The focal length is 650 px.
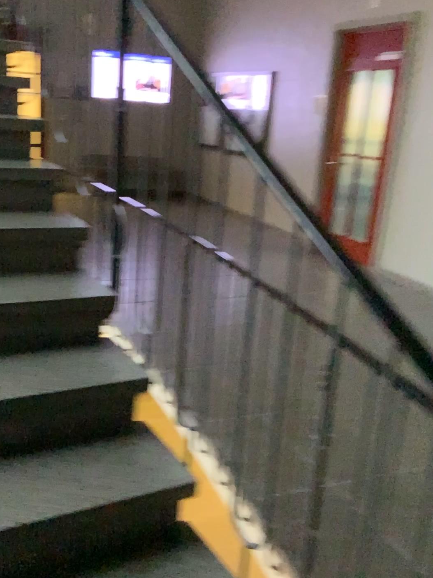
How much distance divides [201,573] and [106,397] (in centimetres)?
53

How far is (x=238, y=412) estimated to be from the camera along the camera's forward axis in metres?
3.18

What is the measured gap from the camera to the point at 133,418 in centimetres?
196

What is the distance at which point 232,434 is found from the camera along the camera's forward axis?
314 cm

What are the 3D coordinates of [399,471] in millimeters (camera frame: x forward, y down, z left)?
(2835, 793, -794)

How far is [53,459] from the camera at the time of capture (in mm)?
1690

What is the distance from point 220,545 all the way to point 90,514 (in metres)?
0.33

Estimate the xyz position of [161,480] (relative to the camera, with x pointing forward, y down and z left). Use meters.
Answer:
(1.60, 0.47, 0.14)

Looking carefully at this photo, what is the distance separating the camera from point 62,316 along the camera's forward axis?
1986 mm

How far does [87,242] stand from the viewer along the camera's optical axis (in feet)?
7.63

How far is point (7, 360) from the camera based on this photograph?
1.88m

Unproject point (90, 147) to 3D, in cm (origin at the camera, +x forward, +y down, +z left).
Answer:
(239, -52, 46)

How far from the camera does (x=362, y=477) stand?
281cm

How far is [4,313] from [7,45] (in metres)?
1.68

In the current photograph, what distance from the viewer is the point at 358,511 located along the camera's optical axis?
2.59 m
